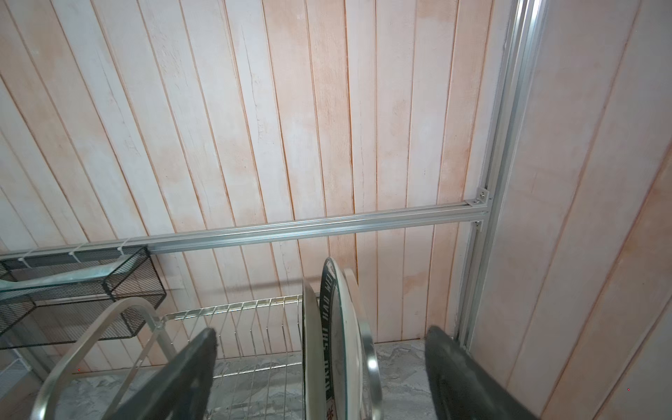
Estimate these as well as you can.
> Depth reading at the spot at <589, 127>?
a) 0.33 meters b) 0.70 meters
a)
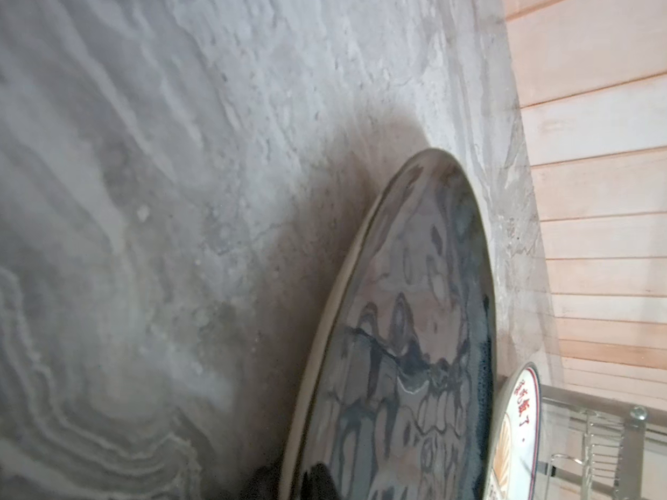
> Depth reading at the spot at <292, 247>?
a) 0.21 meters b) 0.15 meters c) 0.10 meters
c)
